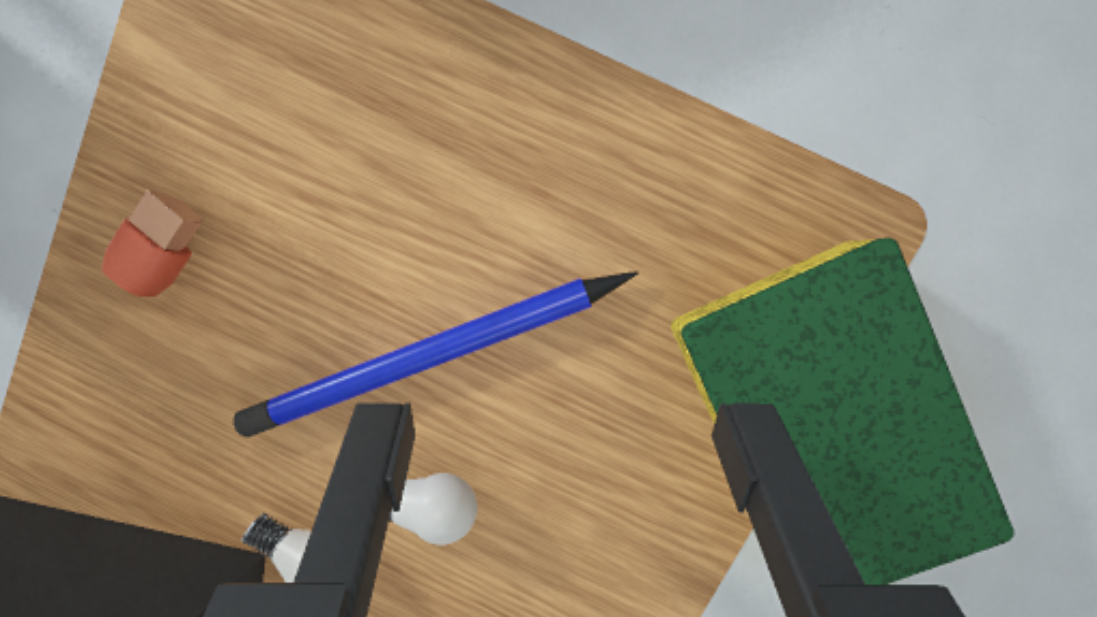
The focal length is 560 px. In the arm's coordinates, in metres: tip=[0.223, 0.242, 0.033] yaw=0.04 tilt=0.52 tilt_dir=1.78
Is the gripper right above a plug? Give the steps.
Plug: at (151, 246)
Going straight down, the gripper lands at: (568, 385)
Error right in the picture ~ -0.131 m
Error up in the picture ~ 0.045 m
Picture right, in the arm's axes = (cos(yaw), sin(yaw)) = (cos(0.04), sin(0.04)) = (0.999, 0.040)
Picture up, in the arm's axes = (-sin(yaw), cos(yaw)) = (-0.040, 0.999)
Move = error right * picture right + error up * picture up = -0.131 * (0.999, 0.040) + 0.045 * (-0.040, 0.999) = (-0.133, 0.040) m
New position = tip + move = (0.223, 0.242) + (-0.133, 0.040) = (0.090, 0.282) m
Distance to move = sqrt((-0.133)**2 + 0.040**2) = 0.139 m
Lined up (within 0.02 m)? 0.139 >= 0.02, so no
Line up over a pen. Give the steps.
Pen: at (426, 353)
Going straight down, the gripper lands at: (568, 385)
Error right in the picture ~ -0.046 m
Error up in the picture ~ 0.012 m
Picture right, in the arm's axes = (cos(yaw), sin(yaw)) = (cos(0.04), sin(0.04)) = (0.999, 0.040)
Picture up, in the arm's axes = (-sin(yaw), cos(yaw)) = (-0.040, 0.999)
Move = error right * picture right + error up * picture up = -0.046 * (0.999, 0.040) + 0.012 * (-0.040, 0.999) = (-0.046, 0.010) m
New position = tip + move = (0.223, 0.242) + (-0.046, 0.010) = (0.177, 0.252) m
Distance to move = sqrt((-0.046)**2 + 0.010**2) = 0.047 m
Already lined up (within 0.02 m)? 0.047 >= 0.02, so no
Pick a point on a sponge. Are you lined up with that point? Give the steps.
Sponge: at (857, 403)
Going straight down, the gripper lands at: (568, 385)
Error right in the picture ~ 0.079 m
Error up in the picture ~ 0.002 m
Picture right, in the arm's axes = (cos(yaw), sin(yaw)) = (cos(0.04), sin(0.04)) = (0.999, 0.040)
Picture up, in the arm's axes = (-sin(yaw), cos(yaw)) = (-0.040, 0.999)
Move = error right * picture right + error up * picture up = 0.079 * (0.999, 0.040) + 0.002 * (-0.040, 0.999) = (0.079, 0.005) m
New position = tip + move = (0.223, 0.242) + (0.079, 0.005) = (0.302, 0.247) m
Distance to move = sqrt(0.079**2 + 0.005**2) = 0.079 m
Lined up (within 0.02 m)? 0.079 >= 0.02, so no
